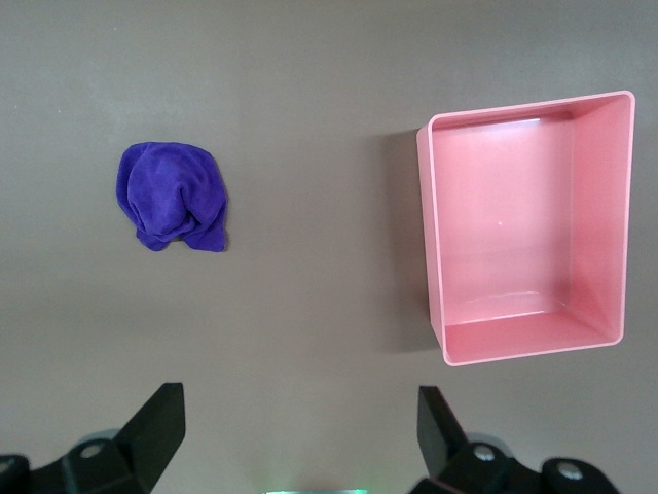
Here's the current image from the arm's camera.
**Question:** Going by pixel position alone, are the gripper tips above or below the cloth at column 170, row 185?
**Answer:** below

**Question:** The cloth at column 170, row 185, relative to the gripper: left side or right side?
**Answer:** left

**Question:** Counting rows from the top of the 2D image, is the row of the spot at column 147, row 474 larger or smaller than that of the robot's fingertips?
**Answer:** larger

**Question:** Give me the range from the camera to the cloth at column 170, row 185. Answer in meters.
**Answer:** 0.517 meters

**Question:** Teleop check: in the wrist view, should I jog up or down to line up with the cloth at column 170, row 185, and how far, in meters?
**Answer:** up: 0.100 meters

